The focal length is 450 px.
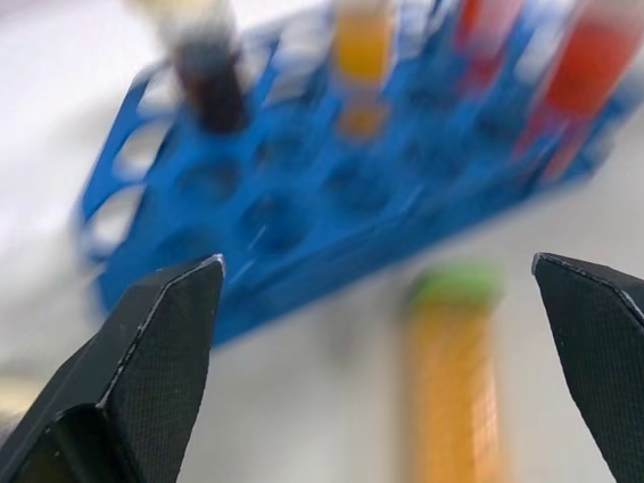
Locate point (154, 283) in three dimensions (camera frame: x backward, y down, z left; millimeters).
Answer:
(-77, 7, 28)

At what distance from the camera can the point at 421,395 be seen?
180 millimetres

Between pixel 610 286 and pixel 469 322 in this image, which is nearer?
pixel 610 286

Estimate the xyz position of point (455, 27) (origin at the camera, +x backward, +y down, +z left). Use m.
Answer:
(-0.225, -0.109, -0.068)

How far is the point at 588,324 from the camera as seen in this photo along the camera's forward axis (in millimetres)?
80

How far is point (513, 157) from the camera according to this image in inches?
7.24

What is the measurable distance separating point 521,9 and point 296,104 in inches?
5.15

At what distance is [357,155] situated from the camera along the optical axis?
19.1 centimetres

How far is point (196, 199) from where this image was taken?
18.7 cm

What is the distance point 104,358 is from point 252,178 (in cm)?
13.4

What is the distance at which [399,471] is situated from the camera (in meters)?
0.169

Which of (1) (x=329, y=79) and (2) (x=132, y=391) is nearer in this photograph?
(2) (x=132, y=391)

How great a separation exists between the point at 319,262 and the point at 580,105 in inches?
5.02

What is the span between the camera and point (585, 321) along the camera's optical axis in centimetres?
8.1

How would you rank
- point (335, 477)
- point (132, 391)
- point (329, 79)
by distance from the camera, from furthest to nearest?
point (329, 79)
point (335, 477)
point (132, 391)

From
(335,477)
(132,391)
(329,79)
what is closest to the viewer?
(132,391)

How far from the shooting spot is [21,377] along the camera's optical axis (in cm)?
19.9

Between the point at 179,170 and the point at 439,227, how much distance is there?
0.120 meters

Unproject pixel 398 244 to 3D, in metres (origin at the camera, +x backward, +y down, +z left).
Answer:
(-0.206, 0.001, -0.035)

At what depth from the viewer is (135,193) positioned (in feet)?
0.640

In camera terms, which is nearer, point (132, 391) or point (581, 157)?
point (132, 391)

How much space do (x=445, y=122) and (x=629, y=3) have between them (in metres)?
0.076

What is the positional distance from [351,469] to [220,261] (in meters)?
0.114
